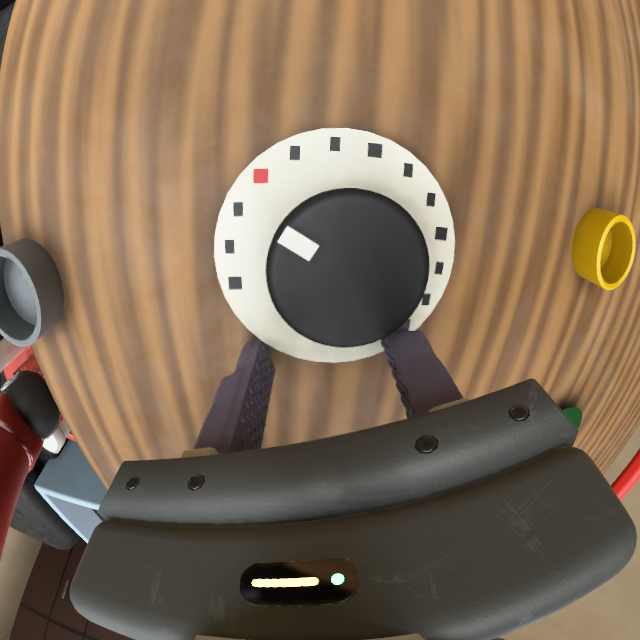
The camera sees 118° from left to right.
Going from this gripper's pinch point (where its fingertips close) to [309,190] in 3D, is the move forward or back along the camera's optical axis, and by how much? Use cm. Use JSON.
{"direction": "back", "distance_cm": 3.3}

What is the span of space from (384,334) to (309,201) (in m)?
0.06

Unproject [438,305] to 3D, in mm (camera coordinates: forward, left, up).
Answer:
(154, -62, 8)

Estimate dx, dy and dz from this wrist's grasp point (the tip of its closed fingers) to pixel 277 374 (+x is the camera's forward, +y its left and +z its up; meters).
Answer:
(0.012, 0.024, -0.019)

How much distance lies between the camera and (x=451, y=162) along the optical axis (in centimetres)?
12.3

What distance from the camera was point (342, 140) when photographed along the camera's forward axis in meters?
0.11

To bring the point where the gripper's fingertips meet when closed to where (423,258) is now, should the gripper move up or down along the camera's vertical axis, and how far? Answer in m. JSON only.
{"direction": "up", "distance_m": 0.032}

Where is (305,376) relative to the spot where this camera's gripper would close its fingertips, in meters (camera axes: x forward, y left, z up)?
(0.014, 0.009, -0.020)

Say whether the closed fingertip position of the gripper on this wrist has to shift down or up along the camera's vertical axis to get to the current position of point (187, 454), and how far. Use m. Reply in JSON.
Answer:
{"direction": "down", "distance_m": 0.030}

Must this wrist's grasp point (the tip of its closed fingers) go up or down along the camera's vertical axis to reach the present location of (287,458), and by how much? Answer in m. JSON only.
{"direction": "down", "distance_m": 0.019}

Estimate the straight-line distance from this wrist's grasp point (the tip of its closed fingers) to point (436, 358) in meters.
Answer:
0.07

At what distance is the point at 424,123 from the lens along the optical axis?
11.4cm

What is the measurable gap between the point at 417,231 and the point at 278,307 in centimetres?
5.6

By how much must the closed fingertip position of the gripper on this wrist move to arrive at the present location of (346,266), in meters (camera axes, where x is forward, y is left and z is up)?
(-0.048, -0.008, 0.028)

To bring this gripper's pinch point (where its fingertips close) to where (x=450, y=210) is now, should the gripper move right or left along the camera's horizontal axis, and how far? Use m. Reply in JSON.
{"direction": "right", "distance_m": 0.061}

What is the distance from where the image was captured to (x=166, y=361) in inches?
6.15

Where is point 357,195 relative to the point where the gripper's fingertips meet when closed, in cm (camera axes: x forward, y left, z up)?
(-5.8, -1.1, 5.0)

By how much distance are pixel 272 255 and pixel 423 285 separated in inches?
2.17

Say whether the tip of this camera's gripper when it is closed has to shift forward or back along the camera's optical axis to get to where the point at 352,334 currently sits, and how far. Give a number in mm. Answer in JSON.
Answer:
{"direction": "back", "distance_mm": 36}

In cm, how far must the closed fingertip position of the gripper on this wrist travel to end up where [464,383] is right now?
9.9
